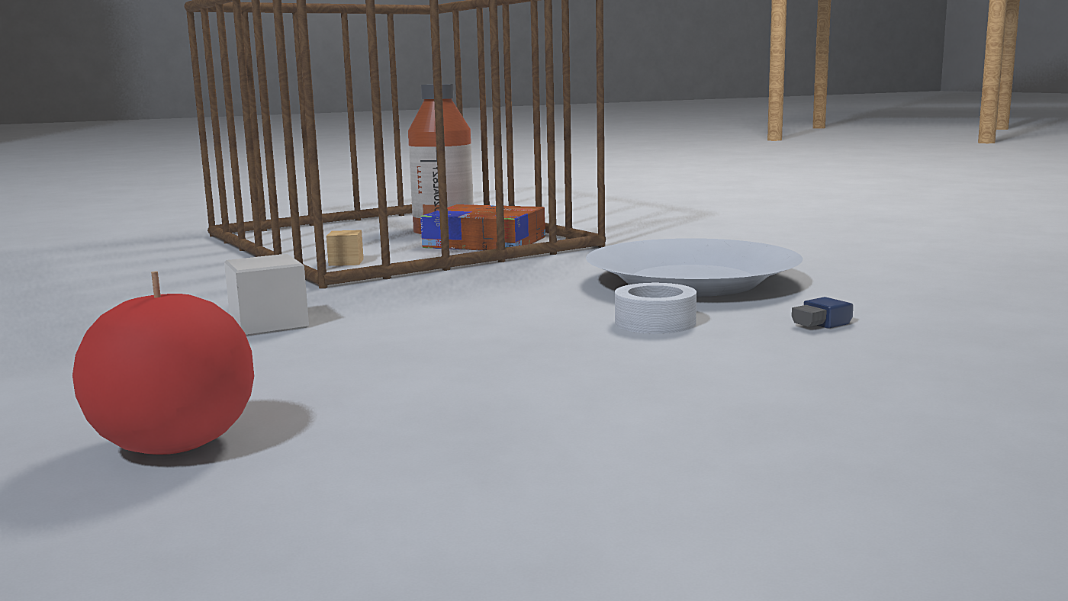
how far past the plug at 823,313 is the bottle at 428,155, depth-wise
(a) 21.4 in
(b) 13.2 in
b
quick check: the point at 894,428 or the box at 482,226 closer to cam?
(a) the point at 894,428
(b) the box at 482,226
a
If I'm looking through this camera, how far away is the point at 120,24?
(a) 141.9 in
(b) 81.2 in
a
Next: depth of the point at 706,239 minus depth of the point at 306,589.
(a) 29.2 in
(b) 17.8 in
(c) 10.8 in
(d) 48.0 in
b
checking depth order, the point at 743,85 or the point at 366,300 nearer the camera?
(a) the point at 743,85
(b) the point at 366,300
b
